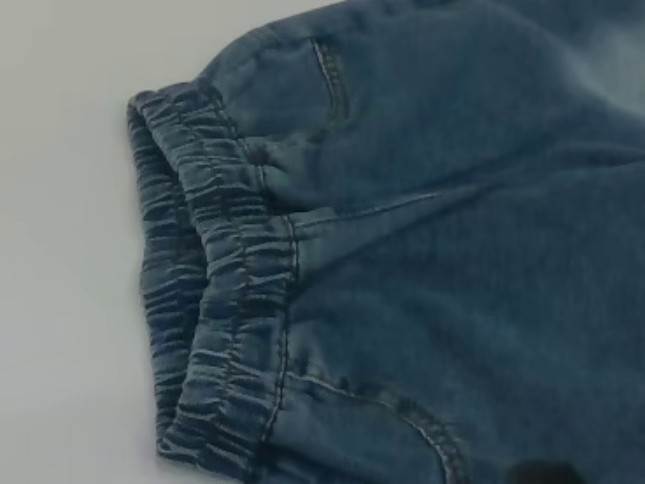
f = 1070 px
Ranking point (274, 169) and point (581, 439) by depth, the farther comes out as point (274, 169).
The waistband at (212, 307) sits 0.500m from the camera.
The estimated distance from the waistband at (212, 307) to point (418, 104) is 0.171m.
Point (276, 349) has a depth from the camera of 0.486m.
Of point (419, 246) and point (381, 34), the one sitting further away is point (381, 34).
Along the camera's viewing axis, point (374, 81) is 0.599m out.
